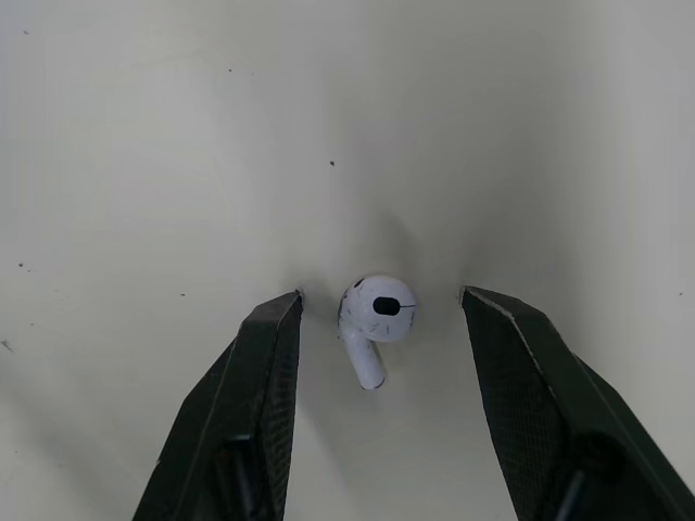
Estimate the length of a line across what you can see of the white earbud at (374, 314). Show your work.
Real size ~ 2.3 cm
Opposite edges: (351, 363), (392, 278)
Apparent size = sqrt((392 - 351)**2 + (363 - 278)**2) = 94 px
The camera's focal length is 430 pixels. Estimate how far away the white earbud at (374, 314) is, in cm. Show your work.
Depth = focal length * real size / apparent size = 430 * 2.3 / 94 = 10.5 cm
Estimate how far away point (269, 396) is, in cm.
6.8
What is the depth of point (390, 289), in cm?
9.6
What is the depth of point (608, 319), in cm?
10.4
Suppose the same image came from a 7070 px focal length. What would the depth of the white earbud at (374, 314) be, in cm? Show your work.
Depth = focal length * real size / apparent size = 7070 * 2.3 / 94 = 173.0 cm
